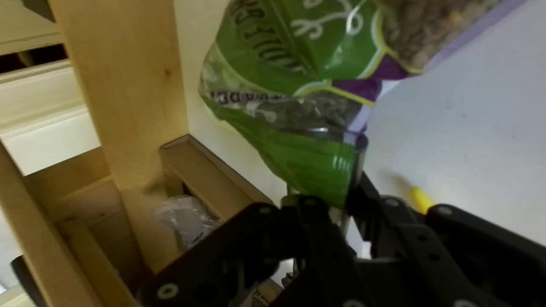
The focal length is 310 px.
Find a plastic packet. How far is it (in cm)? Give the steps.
Pixel: (182, 214)
Edge pixels: (174, 229), (201, 204)
Size in the image = √((201 - 174)² + (229 - 204)²) = 37 px
True size ≈ 4.1 cm
Distance = focal length · true size / size in the image = 310 · 4.1 / 37 = 34.4 cm
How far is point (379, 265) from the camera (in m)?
0.094
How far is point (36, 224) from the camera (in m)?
0.276
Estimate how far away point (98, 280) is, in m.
0.283
